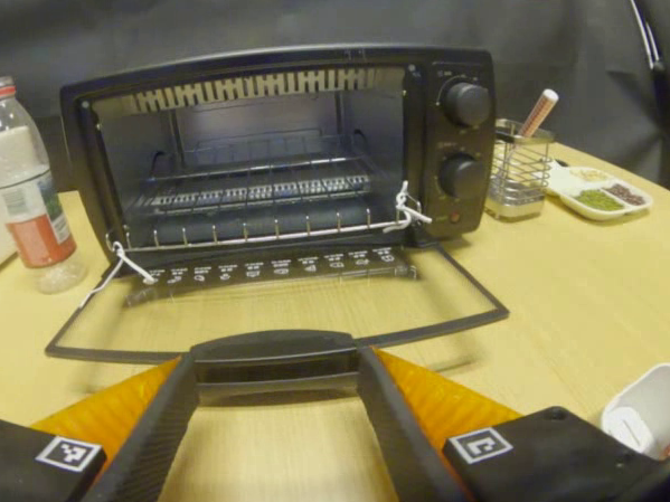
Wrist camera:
Let me know the depth of point (480, 309). Answer in cm.
24.3 centimetres
the depth at the utensil located at (517, 169) in cm?
34.6 centimetres
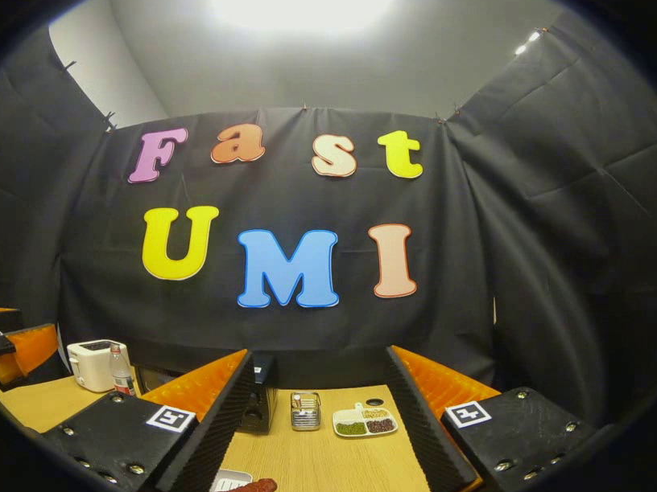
Let me know the depth of point (447, 355). Answer in cm.
79.7 centimetres
the depth at point (307, 216) in cm?
93.2 centimetres
